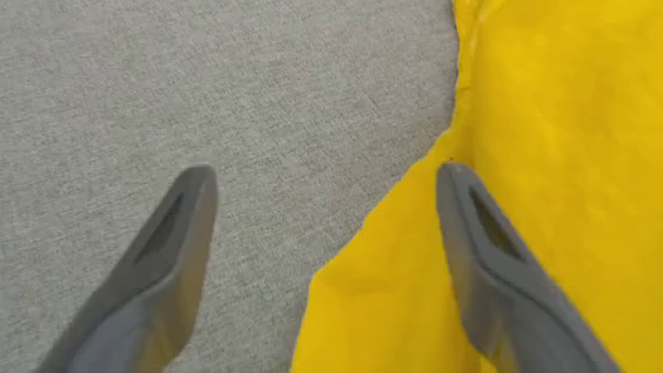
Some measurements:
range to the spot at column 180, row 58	21.2 centimetres
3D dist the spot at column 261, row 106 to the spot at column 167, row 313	12.7 centimetres
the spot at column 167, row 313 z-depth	8.3 centimetres
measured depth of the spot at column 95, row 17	22.4 centimetres
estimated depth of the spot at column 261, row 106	20.1 centimetres
